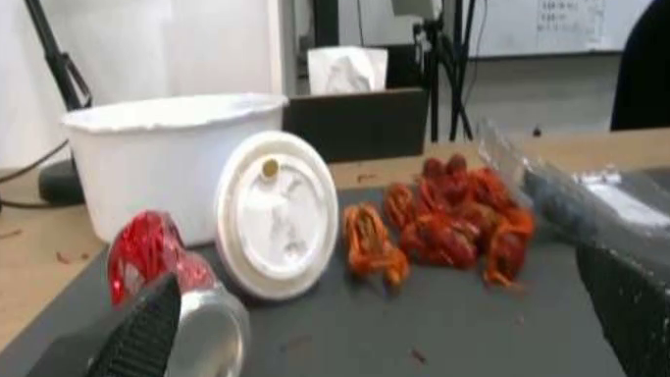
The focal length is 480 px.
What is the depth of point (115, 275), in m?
0.319
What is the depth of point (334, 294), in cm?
35.4
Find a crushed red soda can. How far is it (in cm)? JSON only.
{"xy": [147, 250], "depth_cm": 29.1}
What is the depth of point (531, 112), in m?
2.844
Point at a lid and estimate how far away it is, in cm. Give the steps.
Location: (278, 203)
Opposite edges: (216, 215), (337, 215)
Apparent size = 337 - 216 = 121 px
True size ~ 8.6 cm
Depth = focal length * true size / apparent size = 480 * 8.6 / 121 = 34.1 cm
